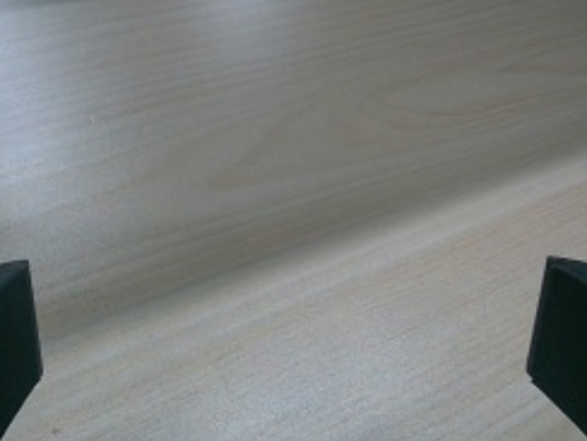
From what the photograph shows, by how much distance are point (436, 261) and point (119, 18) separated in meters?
0.153

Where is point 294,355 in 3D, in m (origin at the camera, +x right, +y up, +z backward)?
(0.000, -0.028, -0.108)

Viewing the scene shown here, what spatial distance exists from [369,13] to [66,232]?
0.168m

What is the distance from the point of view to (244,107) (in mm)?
169

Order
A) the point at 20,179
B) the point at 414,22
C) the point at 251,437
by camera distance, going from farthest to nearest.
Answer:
the point at 414,22
the point at 20,179
the point at 251,437

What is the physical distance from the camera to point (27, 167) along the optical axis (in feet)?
0.445

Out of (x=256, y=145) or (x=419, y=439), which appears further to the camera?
(x=256, y=145)

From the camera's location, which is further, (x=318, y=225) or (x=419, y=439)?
(x=318, y=225)

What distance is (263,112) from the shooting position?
0.555 feet

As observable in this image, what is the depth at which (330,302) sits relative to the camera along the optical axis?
119mm

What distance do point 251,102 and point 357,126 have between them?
0.115ft

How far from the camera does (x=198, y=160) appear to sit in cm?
14.8

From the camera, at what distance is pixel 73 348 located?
0.101m

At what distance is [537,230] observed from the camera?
147mm

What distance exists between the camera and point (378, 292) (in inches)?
4.84

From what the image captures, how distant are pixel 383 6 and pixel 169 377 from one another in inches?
7.81

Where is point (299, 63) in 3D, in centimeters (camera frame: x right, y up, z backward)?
(0.2, 5.7, -19.3)

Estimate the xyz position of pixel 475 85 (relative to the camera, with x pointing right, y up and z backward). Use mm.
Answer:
(65, 49, -198)

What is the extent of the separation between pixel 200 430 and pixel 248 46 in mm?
147

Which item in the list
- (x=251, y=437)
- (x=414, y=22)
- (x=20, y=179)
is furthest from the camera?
(x=414, y=22)

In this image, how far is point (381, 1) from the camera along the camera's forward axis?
0.798 ft

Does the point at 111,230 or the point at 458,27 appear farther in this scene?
the point at 458,27
